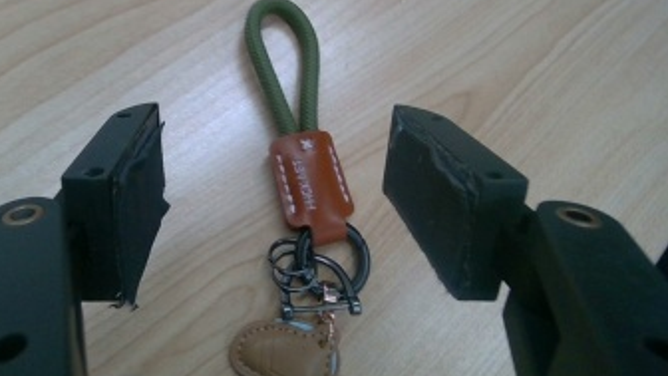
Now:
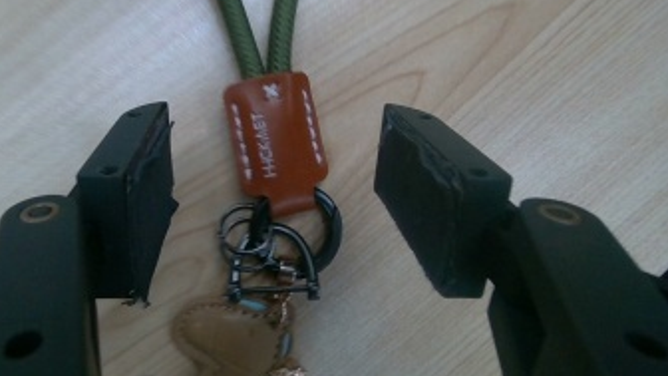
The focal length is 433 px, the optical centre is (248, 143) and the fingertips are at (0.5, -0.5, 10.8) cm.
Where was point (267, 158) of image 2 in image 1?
[307, 194]
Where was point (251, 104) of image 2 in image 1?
[292, 153]
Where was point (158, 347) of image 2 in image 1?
[217, 372]
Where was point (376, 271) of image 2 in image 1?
[402, 297]
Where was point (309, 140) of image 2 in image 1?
[337, 183]
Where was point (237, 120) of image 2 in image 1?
[281, 167]
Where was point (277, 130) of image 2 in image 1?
[313, 173]
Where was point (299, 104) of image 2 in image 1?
[328, 156]
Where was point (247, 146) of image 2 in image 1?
[290, 186]
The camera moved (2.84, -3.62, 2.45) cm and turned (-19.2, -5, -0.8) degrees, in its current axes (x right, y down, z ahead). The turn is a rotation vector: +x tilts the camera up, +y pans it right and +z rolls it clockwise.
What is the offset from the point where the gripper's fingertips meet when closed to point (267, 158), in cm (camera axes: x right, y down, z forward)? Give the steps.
In image 1: (307, 194)
Lens distortion: small
Without the rotation = (307, 194) rotated by (19.2, 5, 0.8) degrees = (348, 48)
Shift in y = 48 − 158 = -110 px
Pixels from centre = 48 − 143 = -95 px
Depth = (focal length × move down − pixels from centre × move ahead) / shift = (433 × (-3.62) − (-95) × 2.45) / (-110) = (-1567.46 − (-232.75)) / (-110) = -1334.71 / (-110) = 12.1 cm
Right of the camera = (x − centre x) × depth / focal length = (267 − 248) × 12.1 / 433 = 0.5 cm
Down from the camera = (y − centre y) × depth / focal length = (158 − 143) × 12.1 / 433 = 0.4 cm
Offset = (right, down, depth) − fingertips = (0.5, 0.4, 12.1) − (0.5, -0.5, 10.8) = (0.0, 0.9, 1.3) cm
If I closed now, would that point be between the fingertips? maybe
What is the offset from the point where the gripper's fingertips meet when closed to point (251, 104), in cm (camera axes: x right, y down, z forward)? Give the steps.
In image 1: (292, 153)
Lens distortion: small
Without the rotation = (292, 153) rotated by (19.2, 5, 0.8) degrees = (335, 3)
Shift in y = 3 − 104 = -101 px
Pixels from centre = 3 − 143 = -140 px
Depth = (focal length × move down − pixels from centre × move ahead) / shift = (433 × (-3.62) − (-140) × 2.45) / (-101) = (-1567.46 − (-343)) / (-101) = -1224.46 / (-101) = 12.1 cm
Right of the camera = (x − centre x) × depth / focal length = (251 − 248) × 12.1 / 433 = 0.1 cm
Down from the camera = (y − centre y) × depth / focal length = (104 − 143) × 12.1 / 433 = -1.1 cm
Offset = (right, down, depth) − fingertips = (0.1, -1.1, 12.1) − (0.5, -0.5, 10.8) = (-0.4, -0.6, 1.3) cm
If I closed now, would that point be between the fingertips? no
